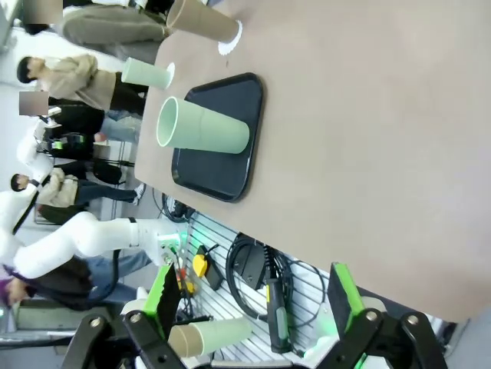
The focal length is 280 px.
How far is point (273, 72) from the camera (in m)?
0.490
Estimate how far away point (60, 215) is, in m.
3.474
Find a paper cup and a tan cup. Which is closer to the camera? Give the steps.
Paper cup: at (186, 126), depth: about 43.2 cm
Tan cup: at (189, 15), depth: about 50.4 cm
Compare the depths: 43.2 < 50.4
Closer: paper cup
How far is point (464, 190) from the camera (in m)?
0.240
